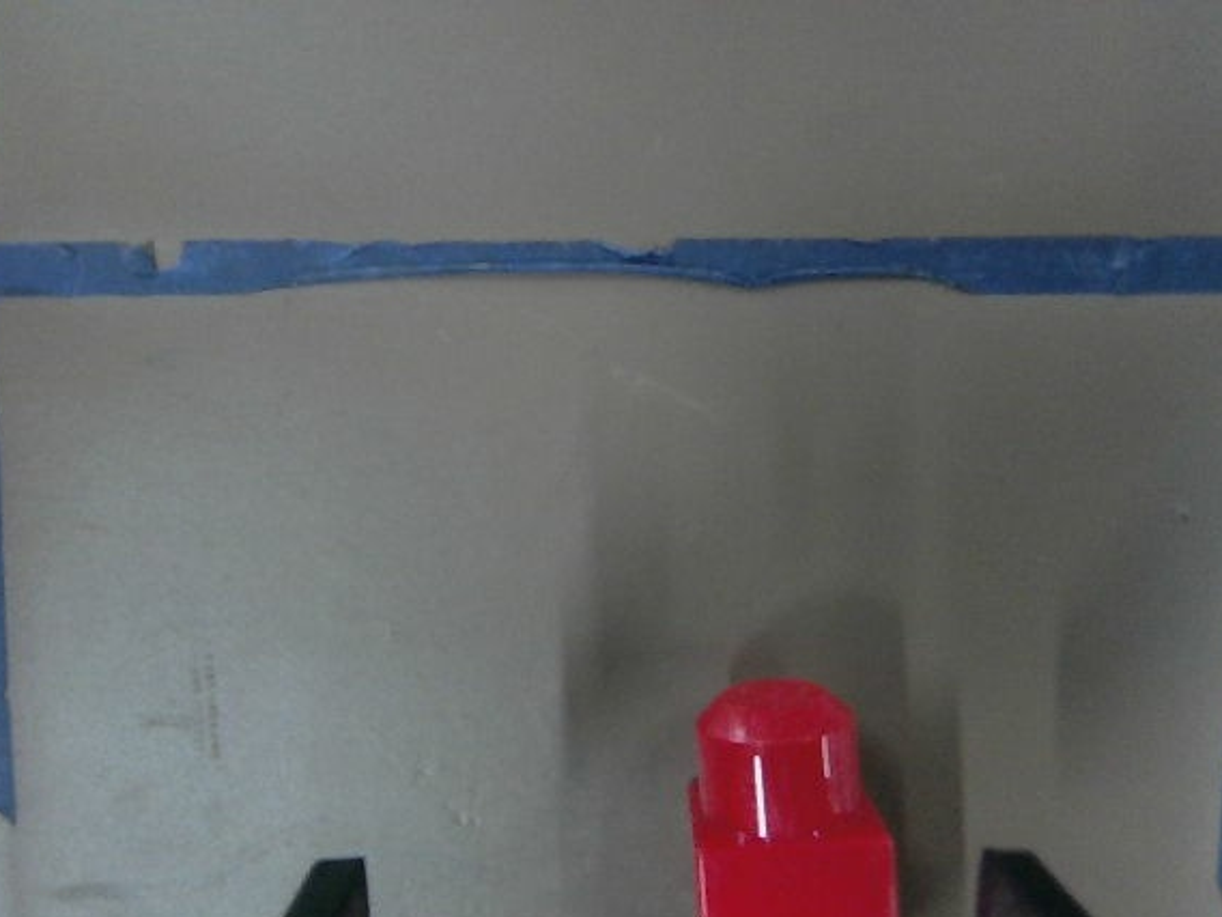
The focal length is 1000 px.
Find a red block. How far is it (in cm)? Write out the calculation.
Position in the image: (792, 840)
Opposite edges: (699, 864), (892, 853)
Apparent size = √((892 - 699)² + (864 - 853)²) = 193 px
Actual size ≈ 3.0 cm
Depth = focal length · actual size / apparent size = 1000 · 3.0 / 193 = 15.5 cm
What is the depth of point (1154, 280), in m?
0.175
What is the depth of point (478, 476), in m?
0.184
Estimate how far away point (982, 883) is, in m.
0.143
